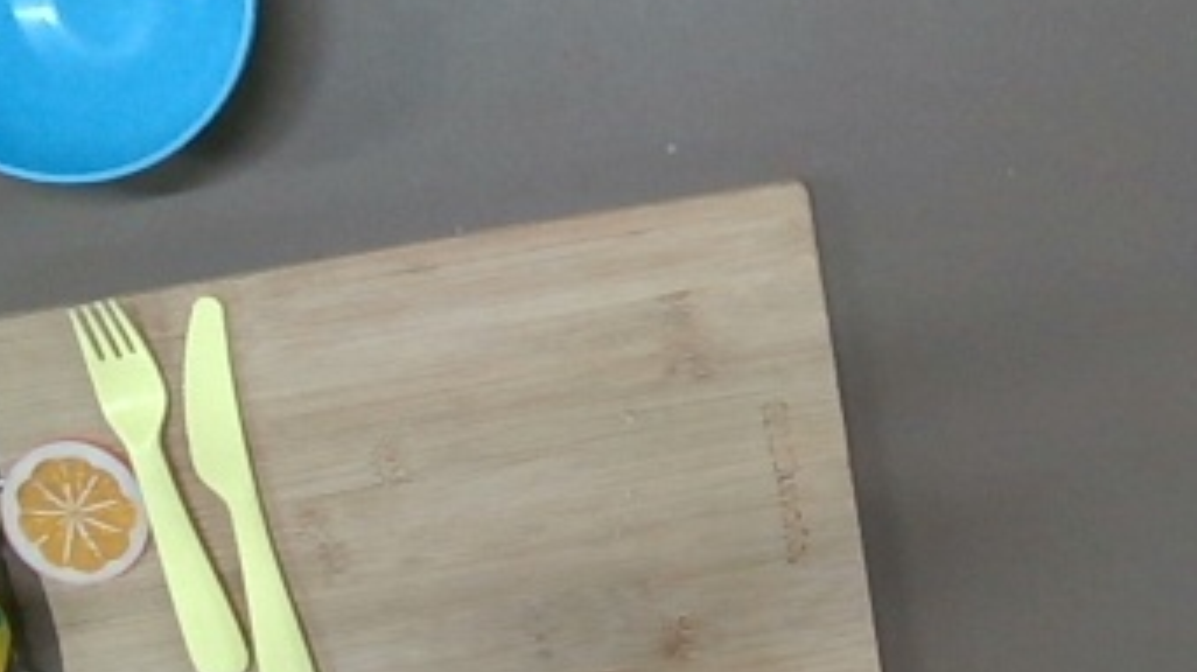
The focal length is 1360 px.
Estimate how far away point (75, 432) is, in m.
0.52
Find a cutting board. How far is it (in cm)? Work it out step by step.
Location: (551, 456)
Edges: (45, 597), (846, 464)
Apparent span = √((846 − 45)² + (597 − 464)²) = 812 px
Real span ≈ 32.3 cm
Distance from the camera = focal length × real span ÷ apparent span = 1360 × 32.3 ÷ 812 = 54.1 cm
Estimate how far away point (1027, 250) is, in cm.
54.3
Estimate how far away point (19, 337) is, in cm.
51.6
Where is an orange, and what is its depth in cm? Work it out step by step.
Location: (68, 505)
Edges: (1, 512), (141, 512)
Apparent span = 141 − 1 = 140 px
Real span ≈ 5.4 cm
Distance from the camera = focal length × real span ÷ apparent span = 1360 × 5.4 ÷ 140 = 52.5 cm
